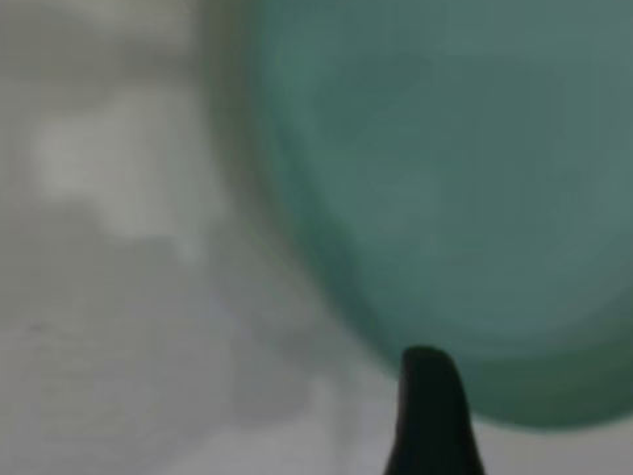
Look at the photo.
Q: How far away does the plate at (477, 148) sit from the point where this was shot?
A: Estimated at 23.1 centimeters.
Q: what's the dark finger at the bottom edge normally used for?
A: gripping objects
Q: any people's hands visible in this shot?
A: No, there aren't any hands in view.
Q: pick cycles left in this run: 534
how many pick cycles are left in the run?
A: 534 pick cycles
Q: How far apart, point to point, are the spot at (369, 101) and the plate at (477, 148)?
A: It's about 3.8 centimeters.
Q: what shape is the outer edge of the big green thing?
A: curved, looks round
